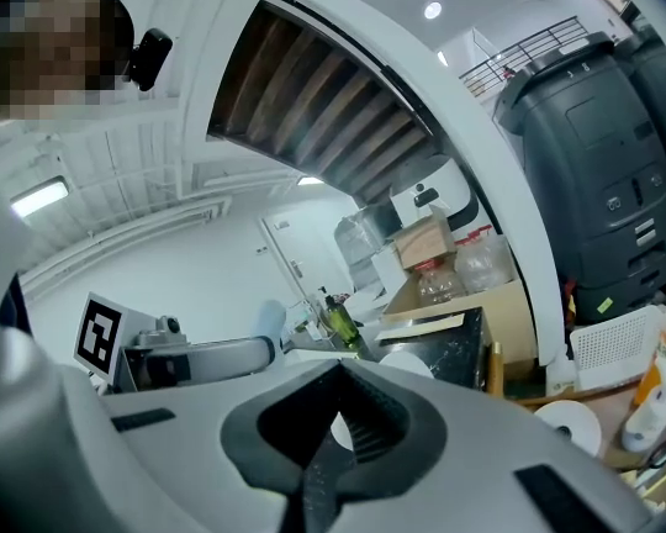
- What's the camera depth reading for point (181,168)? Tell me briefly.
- It's 1.46 metres away.
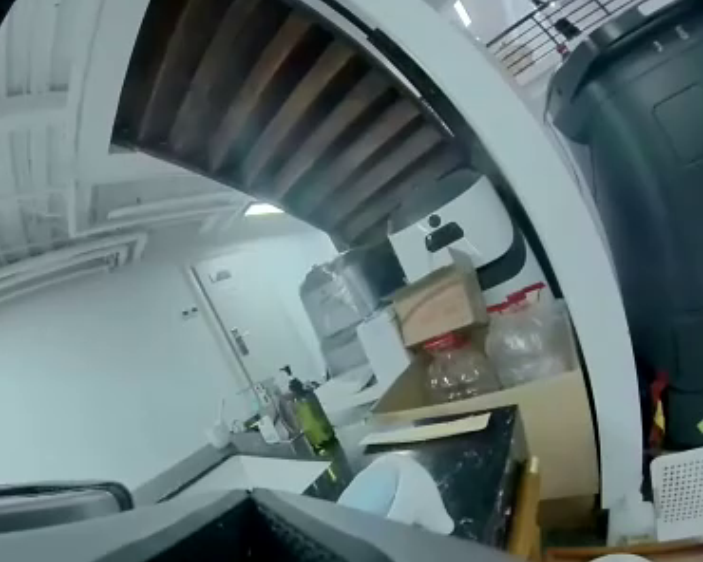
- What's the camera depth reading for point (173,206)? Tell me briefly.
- It's 2.34 metres away.
